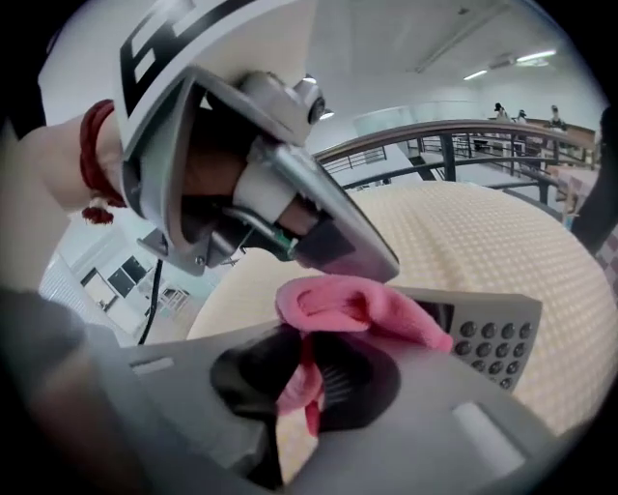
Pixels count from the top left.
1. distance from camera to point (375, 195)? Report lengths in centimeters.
Roughly 58.4 centimeters.
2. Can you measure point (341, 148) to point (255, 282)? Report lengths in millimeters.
Roughly 798 millimeters.
